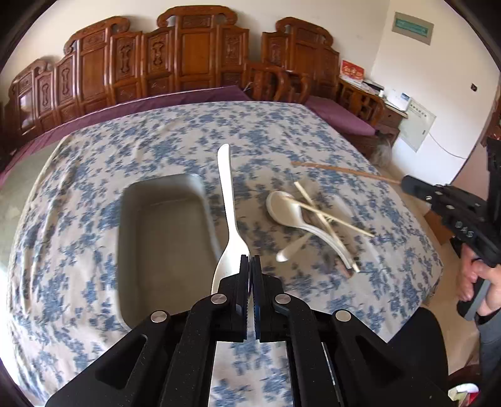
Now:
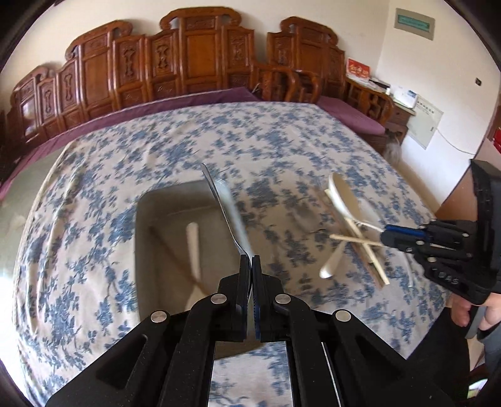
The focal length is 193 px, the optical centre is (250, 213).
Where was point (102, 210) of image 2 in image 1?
[93, 200]
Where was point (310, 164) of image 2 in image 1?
[287, 162]
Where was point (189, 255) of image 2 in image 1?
[166, 241]
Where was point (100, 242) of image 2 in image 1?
[90, 229]
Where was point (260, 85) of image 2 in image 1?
[251, 84]
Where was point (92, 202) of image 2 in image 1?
[84, 193]
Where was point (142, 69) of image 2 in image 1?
[137, 65]
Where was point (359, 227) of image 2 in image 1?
[329, 222]
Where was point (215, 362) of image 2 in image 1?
hidden
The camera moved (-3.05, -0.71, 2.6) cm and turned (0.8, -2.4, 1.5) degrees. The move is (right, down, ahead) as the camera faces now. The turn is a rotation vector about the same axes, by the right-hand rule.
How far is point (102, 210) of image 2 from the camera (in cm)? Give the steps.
In image 1: (93, 200)
Lens distortion: too large to triangulate
Depth by eye ≈ 26.7 cm
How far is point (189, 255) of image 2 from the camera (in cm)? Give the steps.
In image 1: (166, 241)
Lens distortion: too large to triangulate
Depth by eye ≈ 23.6 cm
